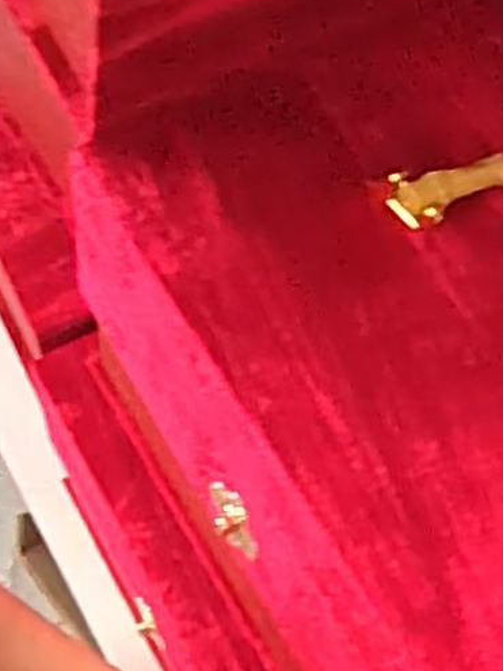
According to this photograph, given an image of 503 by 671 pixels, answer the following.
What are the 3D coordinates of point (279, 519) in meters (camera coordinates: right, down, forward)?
(0.010, 0.068, 0.364)

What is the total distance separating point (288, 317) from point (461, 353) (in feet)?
0.22

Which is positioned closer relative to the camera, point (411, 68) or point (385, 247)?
point (385, 247)

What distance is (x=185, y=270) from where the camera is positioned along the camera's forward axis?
388 millimetres

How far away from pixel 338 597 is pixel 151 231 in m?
0.16

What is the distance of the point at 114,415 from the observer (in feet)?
1.78

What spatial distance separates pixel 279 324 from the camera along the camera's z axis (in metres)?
0.38

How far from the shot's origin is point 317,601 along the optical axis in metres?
0.36

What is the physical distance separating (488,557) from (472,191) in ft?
0.51

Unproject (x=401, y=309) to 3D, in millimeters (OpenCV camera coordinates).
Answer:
(58, -10, 387)

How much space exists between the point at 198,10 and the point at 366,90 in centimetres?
10.8

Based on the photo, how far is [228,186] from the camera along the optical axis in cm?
41.3

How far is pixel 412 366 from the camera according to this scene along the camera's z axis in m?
0.37

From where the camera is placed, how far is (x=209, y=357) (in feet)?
1.22

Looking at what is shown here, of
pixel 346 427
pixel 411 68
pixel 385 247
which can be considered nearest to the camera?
pixel 346 427

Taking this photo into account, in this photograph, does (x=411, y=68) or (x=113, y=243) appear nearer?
(x=113, y=243)

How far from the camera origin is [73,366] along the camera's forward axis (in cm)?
55.9

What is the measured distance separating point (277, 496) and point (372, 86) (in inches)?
7.80

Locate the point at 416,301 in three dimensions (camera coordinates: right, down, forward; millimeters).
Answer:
(65, -13, 391)

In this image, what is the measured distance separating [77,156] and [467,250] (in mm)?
163

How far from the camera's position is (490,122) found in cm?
50.3

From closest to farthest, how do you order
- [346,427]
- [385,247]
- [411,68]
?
1. [346,427]
2. [385,247]
3. [411,68]
